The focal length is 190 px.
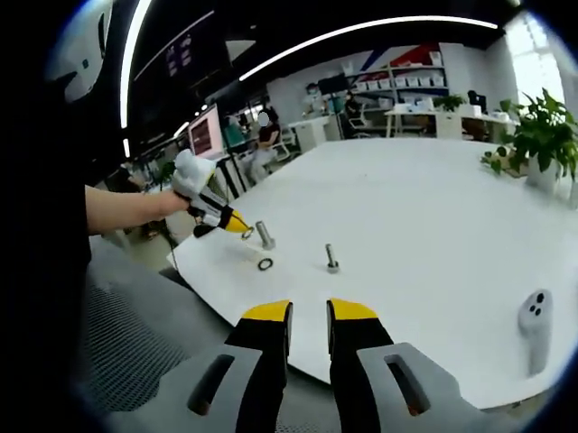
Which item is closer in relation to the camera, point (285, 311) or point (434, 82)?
point (285, 311)

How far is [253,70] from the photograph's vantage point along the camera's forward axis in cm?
417.2

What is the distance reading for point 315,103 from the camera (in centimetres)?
464.8

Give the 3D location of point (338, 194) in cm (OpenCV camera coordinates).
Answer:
(10.9, -6.4, 57.1)

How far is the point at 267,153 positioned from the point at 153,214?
7.881 ft

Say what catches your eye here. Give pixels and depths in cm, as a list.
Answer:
- flat washer (265, 263): 39.3 cm

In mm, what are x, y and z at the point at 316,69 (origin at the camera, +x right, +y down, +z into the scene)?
(440, -4469, 4608)

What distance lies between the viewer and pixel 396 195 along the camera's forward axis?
478mm

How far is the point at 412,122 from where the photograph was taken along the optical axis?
3.674 meters

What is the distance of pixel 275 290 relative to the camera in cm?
32.5

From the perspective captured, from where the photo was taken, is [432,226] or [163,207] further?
[432,226]

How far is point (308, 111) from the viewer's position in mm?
5044

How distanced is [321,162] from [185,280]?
0.755m

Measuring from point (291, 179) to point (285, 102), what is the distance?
5.744 metres

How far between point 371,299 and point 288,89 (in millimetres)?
6394

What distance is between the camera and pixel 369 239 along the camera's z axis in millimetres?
368

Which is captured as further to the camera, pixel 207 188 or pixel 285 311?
pixel 207 188

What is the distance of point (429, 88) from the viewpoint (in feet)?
10.921
